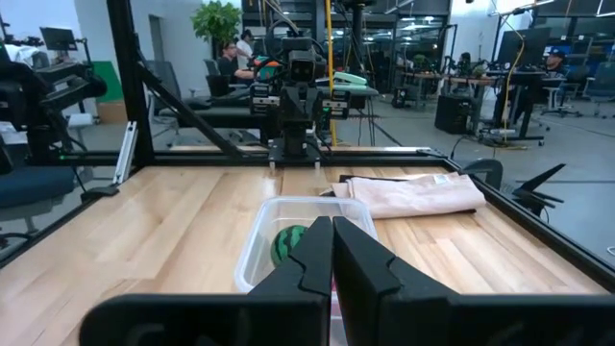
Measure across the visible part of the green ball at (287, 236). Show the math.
Physical span ≈ 4.6 cm
Endpoints: (271, 258), (297, 225)
Apparent span = √((297 − 271)² + (258 − 225)²) = 42 px
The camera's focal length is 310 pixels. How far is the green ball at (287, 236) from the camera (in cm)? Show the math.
Depth = focal length × physical span / apparent span = 310 × 4.6 / 42 = 34.0 cm
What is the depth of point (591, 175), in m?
3.345
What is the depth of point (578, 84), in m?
4.616
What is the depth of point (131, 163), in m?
0.718
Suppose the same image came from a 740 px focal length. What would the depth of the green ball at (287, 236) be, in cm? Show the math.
Depth = focal length × physical span / apparent span = 740 × 4.6 / 42 = 81.0 cm
